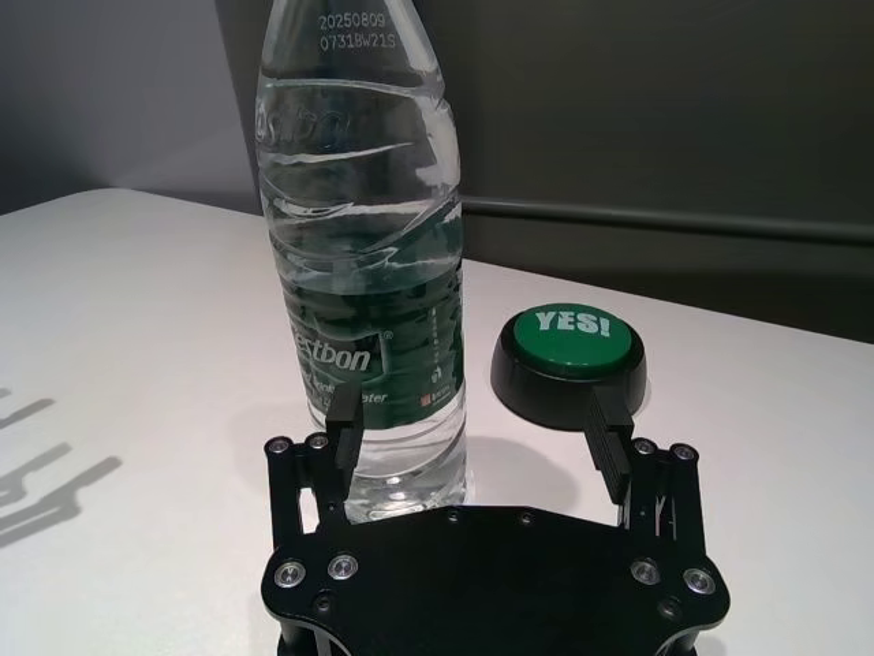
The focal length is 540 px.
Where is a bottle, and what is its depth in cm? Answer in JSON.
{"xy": [357, 146], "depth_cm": 14.2}
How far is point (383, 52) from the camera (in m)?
0.14
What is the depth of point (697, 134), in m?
0.74
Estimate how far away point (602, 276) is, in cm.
92.4
